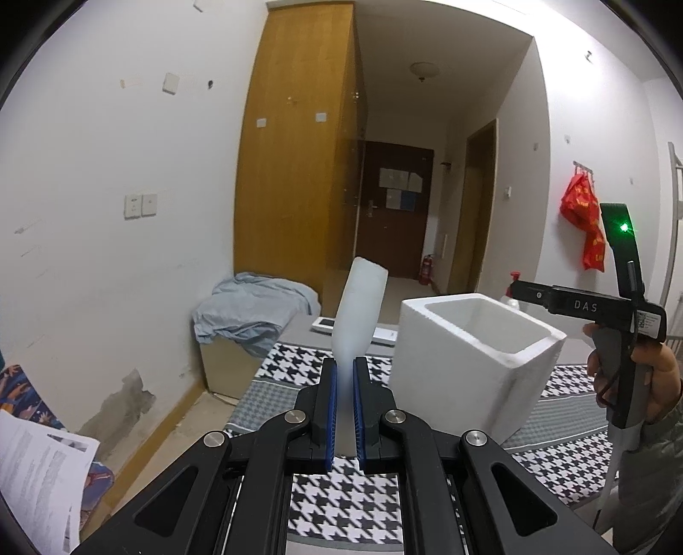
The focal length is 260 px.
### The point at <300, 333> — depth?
~568 mm

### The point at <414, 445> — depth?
~63 mm

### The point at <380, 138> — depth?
~3438 mm

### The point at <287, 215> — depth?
~1444 mm

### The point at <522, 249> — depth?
~1443 mm

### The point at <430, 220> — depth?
~3750 mm

